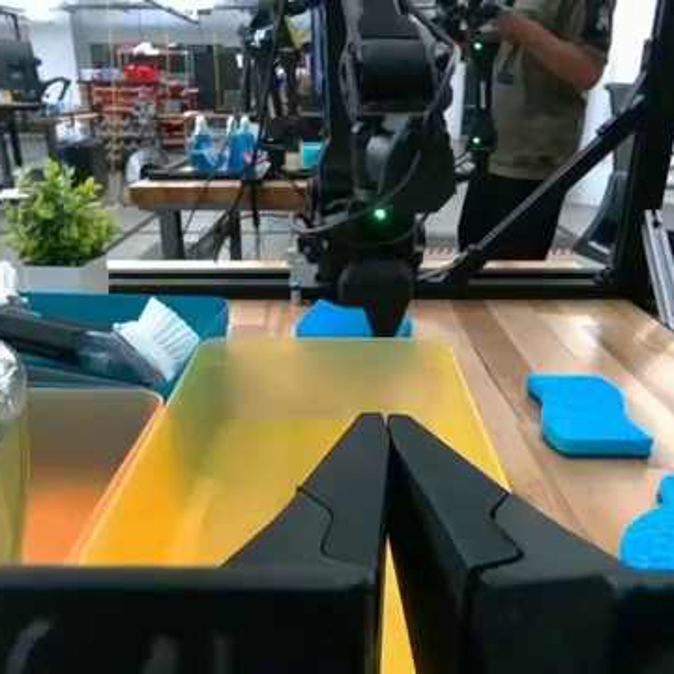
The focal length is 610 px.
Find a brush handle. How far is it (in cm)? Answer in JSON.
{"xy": [43, 337], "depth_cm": 50.0}
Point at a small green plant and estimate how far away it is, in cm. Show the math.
Location: (60, 234)
Endpoints: (41, 264), (76, 185)
Span in pixels = √((76 − 41)² + (264 − 185)²) = 86 px
Real span ≈ 10.0 cm
Distance = focal length × real span ÷ span in pixels = 610 × 10.0 ÷ 86 = 70.9 cm
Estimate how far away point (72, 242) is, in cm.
70.6
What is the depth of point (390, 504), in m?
0.09
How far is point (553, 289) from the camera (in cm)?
82.2
